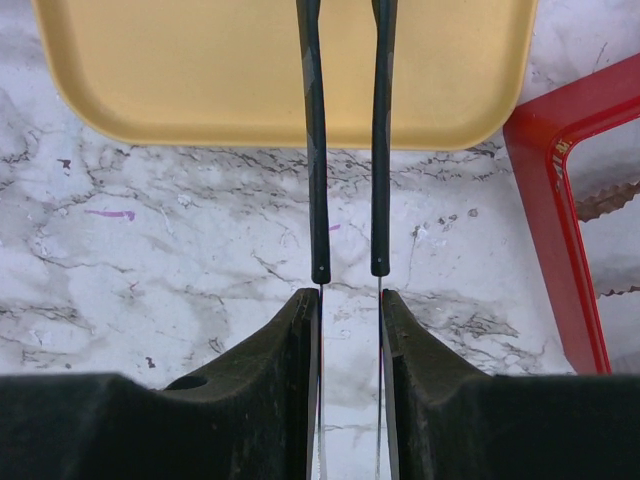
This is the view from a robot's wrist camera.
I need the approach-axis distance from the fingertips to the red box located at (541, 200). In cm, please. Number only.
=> 7.5
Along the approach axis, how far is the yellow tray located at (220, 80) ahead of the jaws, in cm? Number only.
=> 11.6
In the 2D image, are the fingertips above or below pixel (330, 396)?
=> above
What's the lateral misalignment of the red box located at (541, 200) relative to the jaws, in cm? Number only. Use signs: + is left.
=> -9.3
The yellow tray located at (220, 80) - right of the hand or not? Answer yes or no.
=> no
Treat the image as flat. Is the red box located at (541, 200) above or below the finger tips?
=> above
